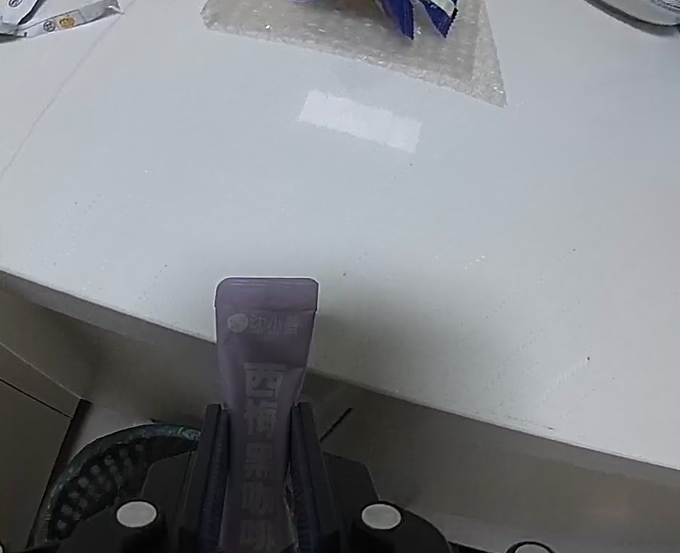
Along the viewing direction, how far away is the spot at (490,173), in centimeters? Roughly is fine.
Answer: 24 cm, roughly.
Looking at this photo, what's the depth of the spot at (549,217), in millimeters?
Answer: It's 232 mm away.
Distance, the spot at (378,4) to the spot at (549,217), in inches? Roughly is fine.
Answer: About 6 in.
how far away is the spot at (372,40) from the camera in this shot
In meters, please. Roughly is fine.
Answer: 0.27 m, roughly.
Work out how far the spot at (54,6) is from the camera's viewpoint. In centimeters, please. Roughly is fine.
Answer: 27 cm, roughly.
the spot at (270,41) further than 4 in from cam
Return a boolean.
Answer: True
